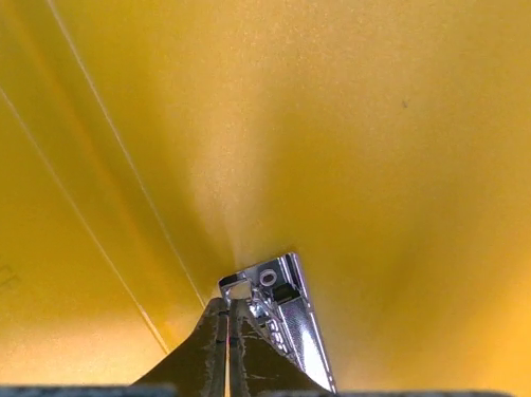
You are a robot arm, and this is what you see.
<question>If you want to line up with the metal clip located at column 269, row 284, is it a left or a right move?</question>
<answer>right</answer>
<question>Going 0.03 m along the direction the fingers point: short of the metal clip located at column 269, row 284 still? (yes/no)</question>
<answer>No</answer>
